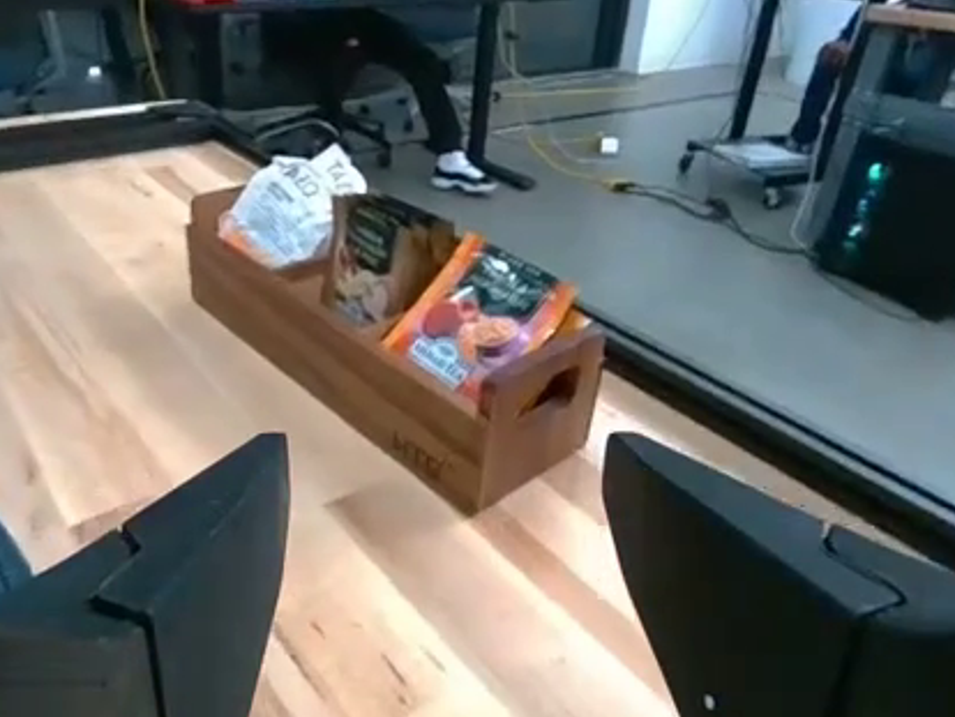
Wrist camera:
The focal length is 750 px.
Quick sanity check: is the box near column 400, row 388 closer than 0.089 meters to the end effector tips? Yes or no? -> No.
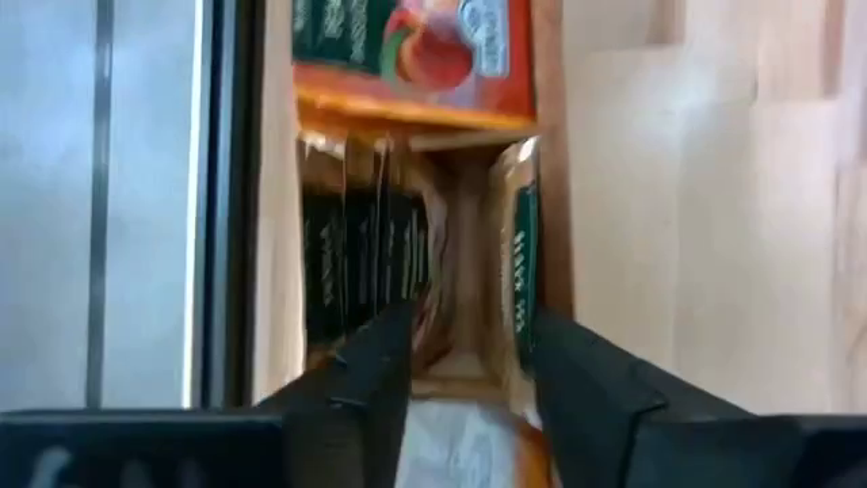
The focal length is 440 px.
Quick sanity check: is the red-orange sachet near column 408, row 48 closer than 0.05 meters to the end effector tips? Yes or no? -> No.
